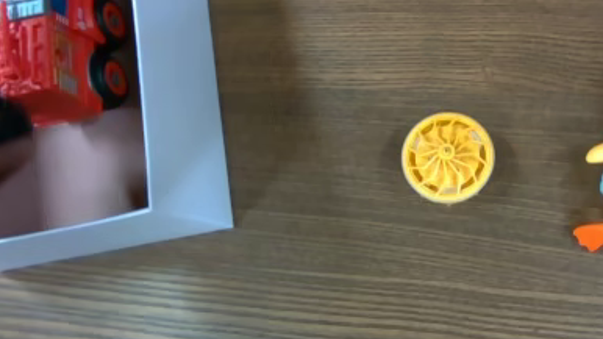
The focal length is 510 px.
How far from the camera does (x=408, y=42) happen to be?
12.74 inches

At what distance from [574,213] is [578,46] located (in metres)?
0.101

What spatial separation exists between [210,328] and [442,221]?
163 mm

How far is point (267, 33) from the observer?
35.5 centimetres

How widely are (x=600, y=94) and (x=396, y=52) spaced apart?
0.126 meters

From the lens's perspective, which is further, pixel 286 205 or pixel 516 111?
pixel 286 205

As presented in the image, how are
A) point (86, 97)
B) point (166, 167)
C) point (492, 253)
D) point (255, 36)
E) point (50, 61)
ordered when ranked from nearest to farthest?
point (166, 167), point (492, 253), point (50, 61), point (86, 97), point (255, 36)

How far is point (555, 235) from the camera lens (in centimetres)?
27.4

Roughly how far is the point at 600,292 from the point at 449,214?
0.313 ft

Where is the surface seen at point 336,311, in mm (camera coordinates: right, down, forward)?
(22, 87, 304)

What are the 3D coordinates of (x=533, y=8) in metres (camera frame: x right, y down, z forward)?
(0.143, -0.099, 0.303)

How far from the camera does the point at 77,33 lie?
33.4 centimetres

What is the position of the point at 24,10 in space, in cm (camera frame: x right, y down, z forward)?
(-15.7, -9.0, 31.9)

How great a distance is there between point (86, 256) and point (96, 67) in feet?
0.417

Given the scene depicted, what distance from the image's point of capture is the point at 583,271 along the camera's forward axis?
26.5 centimetres

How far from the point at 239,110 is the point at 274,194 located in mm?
63

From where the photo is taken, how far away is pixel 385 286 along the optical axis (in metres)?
0.298

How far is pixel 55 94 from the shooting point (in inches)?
12.48

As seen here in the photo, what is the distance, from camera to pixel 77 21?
333mm

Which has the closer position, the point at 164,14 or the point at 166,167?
the point at 166,167

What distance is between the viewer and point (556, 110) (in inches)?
11.31

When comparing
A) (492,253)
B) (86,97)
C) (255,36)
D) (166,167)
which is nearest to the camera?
(166,167)

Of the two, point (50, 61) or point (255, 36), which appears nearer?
point (50, 61)
